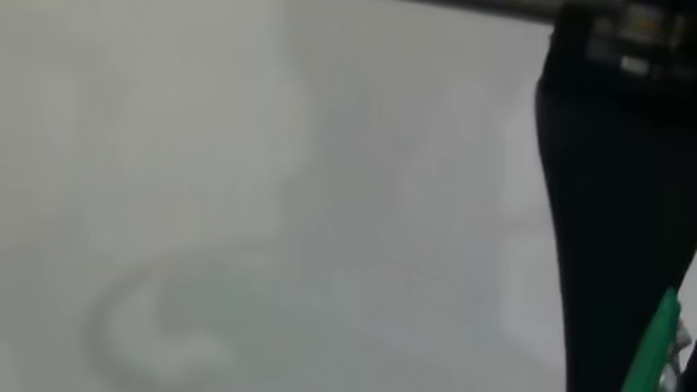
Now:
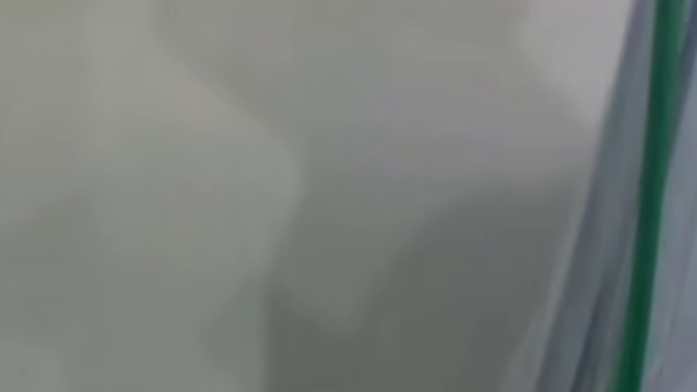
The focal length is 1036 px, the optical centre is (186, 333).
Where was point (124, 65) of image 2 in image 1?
[7, 306]
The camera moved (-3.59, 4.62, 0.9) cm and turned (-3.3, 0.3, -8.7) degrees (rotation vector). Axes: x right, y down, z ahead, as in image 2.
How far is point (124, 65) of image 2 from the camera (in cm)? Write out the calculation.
Match in image 1: (7, 306)
Lens distortion: small
With the camera's turn undone = (7, 306) rotated by (3.3, -0.3, 8.7) degrees = (11, 219)
Disparity in y = 219 − 65 = 154 px
Pixels from centre = 219 − 333 = -114 px
Depth = (focal length × move down − pixels from centre × move ahead) / disparity = (1036 × 4.62 − (-114) × 0.9) / 154 = (4786.32 − (-102.6)) / 154 = 4888.92 / 154 = 31.7 cm
